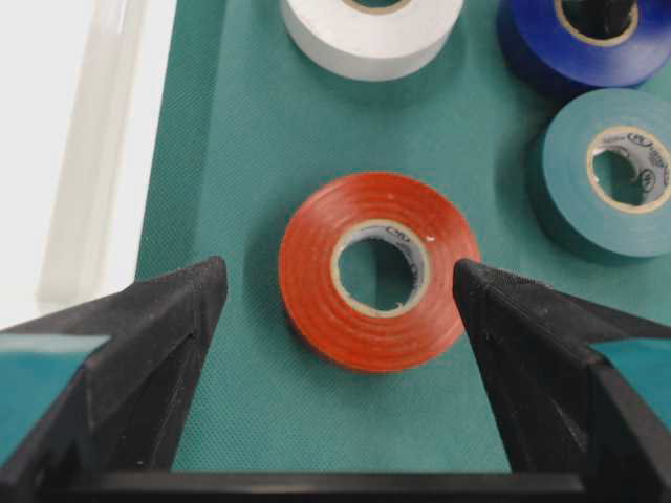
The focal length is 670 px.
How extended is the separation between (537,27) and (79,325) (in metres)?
0.229

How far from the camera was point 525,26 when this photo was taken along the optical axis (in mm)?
271

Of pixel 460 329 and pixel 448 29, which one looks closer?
pixel 460 329

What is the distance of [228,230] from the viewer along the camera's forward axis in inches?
9.96

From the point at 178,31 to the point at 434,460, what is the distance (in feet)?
0.639

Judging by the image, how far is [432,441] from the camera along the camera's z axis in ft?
0.792

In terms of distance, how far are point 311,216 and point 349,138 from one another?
46 millimetres

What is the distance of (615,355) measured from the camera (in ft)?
0.311

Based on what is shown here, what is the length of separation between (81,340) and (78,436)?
1.6 centimetres

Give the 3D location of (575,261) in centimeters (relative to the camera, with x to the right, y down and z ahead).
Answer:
(10.0, 0.6, 26.5)

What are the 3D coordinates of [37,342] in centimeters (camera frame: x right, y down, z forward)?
(-4.3, 1.4, 10.0)

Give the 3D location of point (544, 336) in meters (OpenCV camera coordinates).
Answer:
(0.037, 0.015, 0.112)

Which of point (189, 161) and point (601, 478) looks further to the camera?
point (189, 161)

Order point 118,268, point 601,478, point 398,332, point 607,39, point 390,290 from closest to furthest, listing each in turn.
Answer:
point 601,478 → point 118,268 → point 398,332 → point 390,290 → point 607,39

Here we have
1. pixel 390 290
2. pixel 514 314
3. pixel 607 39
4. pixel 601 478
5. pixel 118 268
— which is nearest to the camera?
pixel 601 478

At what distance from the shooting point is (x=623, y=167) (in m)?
0.276

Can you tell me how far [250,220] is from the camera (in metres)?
0.255

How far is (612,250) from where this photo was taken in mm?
248

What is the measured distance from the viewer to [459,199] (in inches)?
10.50

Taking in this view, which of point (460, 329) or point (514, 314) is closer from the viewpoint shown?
point (514, 314)

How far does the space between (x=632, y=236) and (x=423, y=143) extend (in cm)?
8.8

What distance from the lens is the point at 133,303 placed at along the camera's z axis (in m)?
0.124

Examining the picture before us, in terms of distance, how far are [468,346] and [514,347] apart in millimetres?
126
